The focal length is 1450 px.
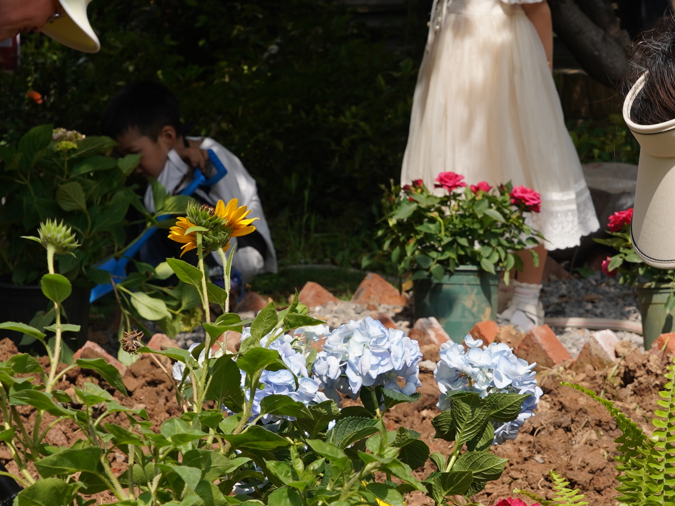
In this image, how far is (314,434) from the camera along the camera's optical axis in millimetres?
1739

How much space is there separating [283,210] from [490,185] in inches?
86.7

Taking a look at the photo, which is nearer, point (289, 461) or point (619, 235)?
point (289, 461)

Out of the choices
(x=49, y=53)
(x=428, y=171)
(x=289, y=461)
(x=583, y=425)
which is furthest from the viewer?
(x=49, y=53)

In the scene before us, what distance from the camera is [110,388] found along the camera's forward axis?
189 cm

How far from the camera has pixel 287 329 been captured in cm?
179

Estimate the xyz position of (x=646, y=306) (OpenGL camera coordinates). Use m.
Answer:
(0.83, -0.14, -3.82)

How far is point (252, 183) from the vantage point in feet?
16.7

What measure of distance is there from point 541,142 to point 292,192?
85.3 inches

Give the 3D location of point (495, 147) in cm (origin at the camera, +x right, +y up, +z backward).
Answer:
(53, 35, -485)

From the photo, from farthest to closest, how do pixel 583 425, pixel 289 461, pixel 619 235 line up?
pixel 619 235 → pixel 583 425 → pixel 289 461

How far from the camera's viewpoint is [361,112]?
682 cm

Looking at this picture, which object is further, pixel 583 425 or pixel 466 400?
pixel 583 425

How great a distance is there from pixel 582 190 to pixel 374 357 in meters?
3.16

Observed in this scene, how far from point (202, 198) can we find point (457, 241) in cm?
90

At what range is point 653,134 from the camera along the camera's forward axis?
1.82 meters

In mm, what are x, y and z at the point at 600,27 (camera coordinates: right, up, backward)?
(1144, 975, -6319)

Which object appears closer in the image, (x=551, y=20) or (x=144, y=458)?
(x=144, y=458)

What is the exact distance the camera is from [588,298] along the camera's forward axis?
496 centimetres

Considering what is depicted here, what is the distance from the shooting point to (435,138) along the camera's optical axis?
195 inches

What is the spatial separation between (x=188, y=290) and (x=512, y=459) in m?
0.81

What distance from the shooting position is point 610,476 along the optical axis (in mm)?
2799

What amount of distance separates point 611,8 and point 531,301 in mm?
2593
